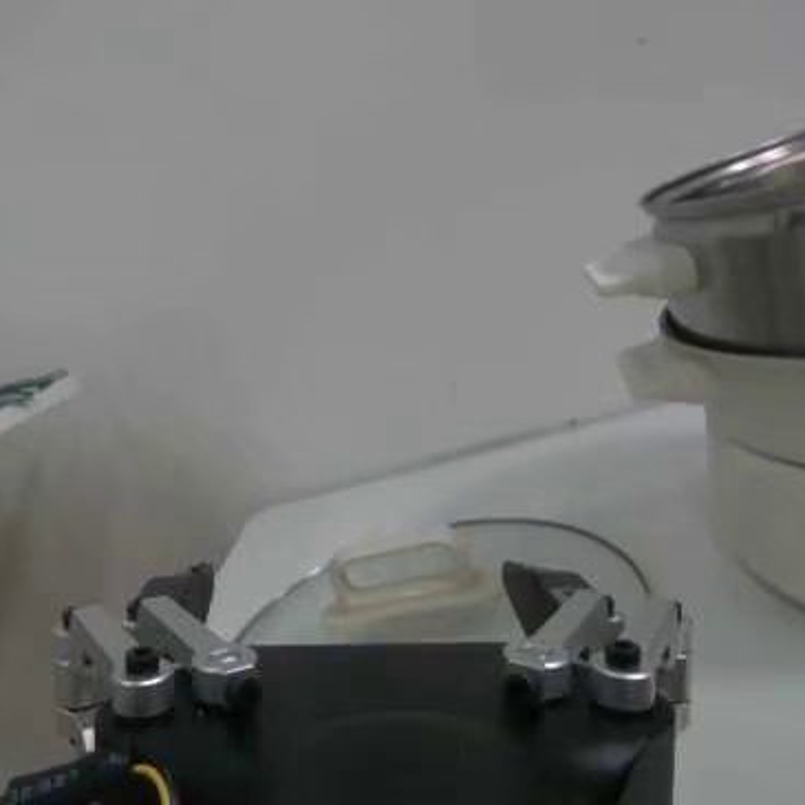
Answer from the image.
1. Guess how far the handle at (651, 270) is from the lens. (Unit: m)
0.360
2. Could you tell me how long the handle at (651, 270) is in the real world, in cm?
5.7
